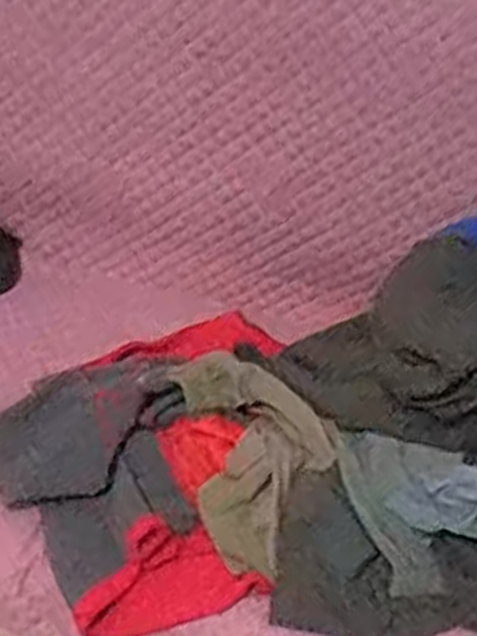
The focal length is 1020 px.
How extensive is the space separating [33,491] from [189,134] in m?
0.560

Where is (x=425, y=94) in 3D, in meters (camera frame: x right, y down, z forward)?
(0.244, -0.290, 1.381)

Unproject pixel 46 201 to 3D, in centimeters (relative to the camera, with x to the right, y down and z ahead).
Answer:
(-29.2, -17.6, 155.8)

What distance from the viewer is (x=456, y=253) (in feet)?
3.971

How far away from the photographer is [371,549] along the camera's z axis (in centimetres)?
115.8

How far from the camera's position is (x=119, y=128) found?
150.6cm

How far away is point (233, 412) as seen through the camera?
1.267 meters

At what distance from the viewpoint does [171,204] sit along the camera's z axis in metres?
1.519

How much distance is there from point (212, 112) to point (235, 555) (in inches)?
25.01

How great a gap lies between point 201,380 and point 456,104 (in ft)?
1.618

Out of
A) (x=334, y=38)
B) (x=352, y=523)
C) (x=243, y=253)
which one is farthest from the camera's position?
(x=243, y=253)

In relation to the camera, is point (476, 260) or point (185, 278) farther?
point (185, 278)

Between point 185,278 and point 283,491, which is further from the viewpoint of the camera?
point 185,278

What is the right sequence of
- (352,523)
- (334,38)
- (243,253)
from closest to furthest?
1. (352,523)
2. (334,38)
3. (243,253)

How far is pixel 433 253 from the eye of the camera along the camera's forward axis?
1.224 meters

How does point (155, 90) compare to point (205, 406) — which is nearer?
point (205, 406)

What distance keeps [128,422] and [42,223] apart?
1.411 feet

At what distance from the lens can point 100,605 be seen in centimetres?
116.4

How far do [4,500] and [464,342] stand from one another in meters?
0.598

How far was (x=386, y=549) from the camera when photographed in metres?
1.164

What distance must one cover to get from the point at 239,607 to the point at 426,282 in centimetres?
44.4

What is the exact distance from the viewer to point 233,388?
50.44 inches

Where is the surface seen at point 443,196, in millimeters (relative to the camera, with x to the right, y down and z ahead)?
(280, -164, 1422)
